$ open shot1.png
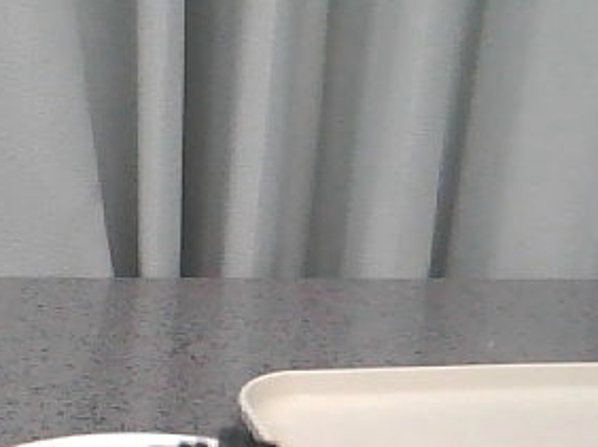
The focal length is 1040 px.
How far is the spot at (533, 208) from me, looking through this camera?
73.2 cm
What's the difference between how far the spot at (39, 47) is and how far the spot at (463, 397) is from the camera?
11.4 cm
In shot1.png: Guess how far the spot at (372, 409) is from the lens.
45.7 cm
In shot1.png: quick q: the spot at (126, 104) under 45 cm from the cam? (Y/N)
N
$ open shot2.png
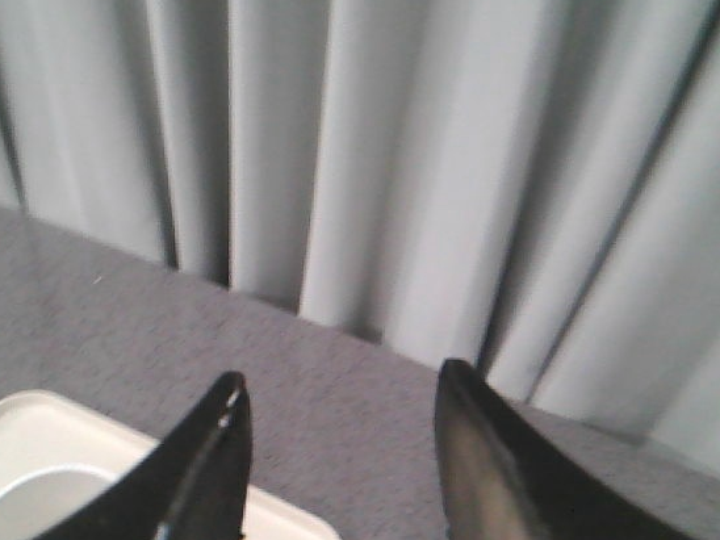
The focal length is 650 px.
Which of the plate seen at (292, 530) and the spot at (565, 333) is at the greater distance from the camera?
the spot at (565, 333)
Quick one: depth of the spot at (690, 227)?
48.0 cm
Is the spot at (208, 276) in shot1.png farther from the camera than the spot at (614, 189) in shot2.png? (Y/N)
Y
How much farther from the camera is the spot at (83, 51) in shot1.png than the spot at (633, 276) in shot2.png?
10.7 cm
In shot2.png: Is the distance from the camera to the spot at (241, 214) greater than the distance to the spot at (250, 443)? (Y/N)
Y
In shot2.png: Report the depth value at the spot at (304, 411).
57.9 cm
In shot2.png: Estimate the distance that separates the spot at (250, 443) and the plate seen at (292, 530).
41.8 cm
